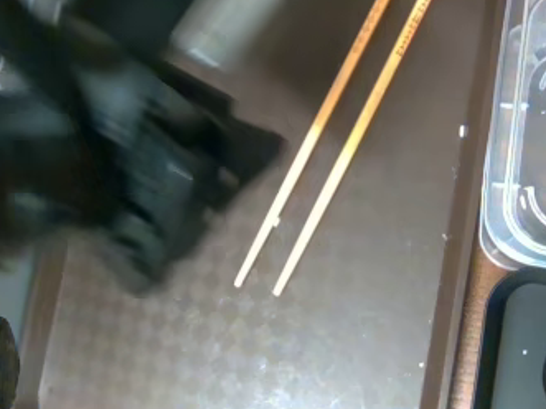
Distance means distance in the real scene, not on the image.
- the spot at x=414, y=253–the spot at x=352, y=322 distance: 5.5 cm
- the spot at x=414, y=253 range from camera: 31.2 cm
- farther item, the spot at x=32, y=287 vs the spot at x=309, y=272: the spot at x=32, y=287
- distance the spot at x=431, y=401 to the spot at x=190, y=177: 20.5 cm
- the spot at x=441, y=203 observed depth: 30.9 cm
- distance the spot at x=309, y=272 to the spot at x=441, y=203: 9.0 cm
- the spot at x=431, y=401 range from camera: 29.8 cm
